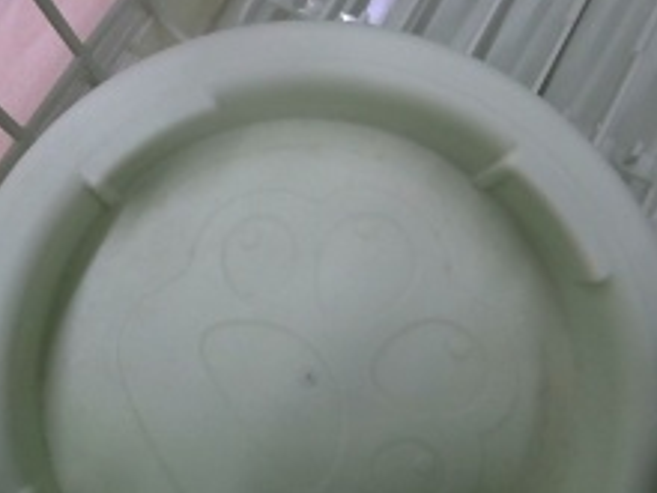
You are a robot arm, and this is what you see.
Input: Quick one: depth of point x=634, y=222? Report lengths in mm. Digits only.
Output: 78
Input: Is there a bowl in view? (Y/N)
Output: Y
